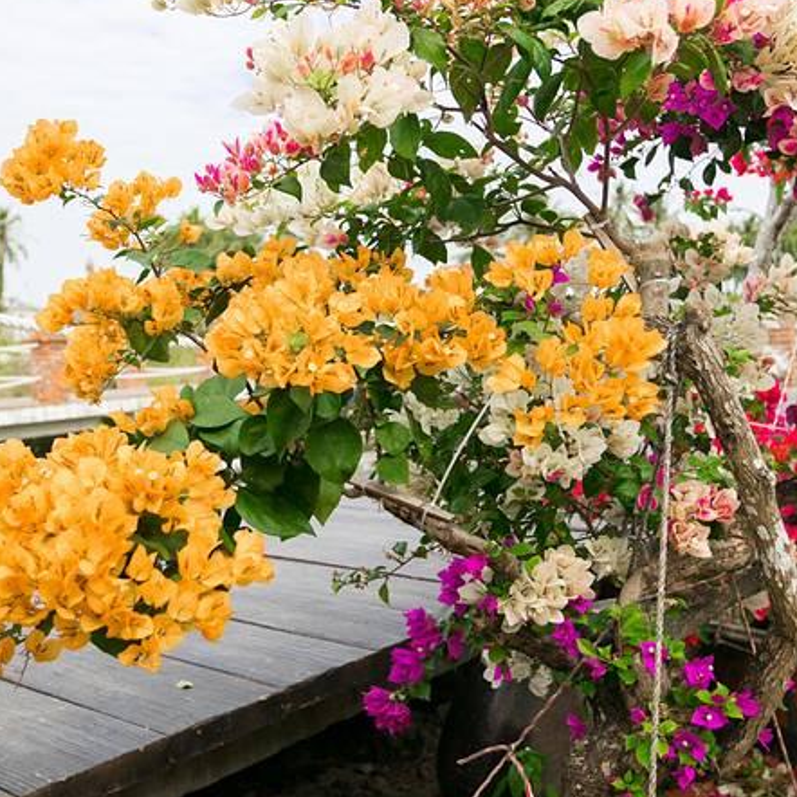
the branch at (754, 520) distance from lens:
123.3 centimeters.
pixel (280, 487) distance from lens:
99.4 centimeters.
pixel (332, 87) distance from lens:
100.6 centimeters.
